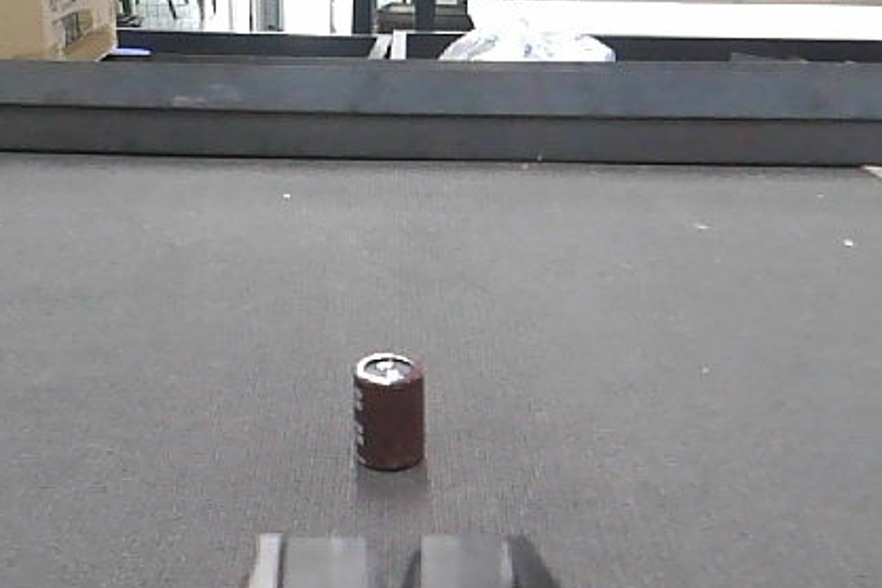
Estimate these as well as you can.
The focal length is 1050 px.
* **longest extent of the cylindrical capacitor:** 48 mm
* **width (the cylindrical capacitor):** 29 mm
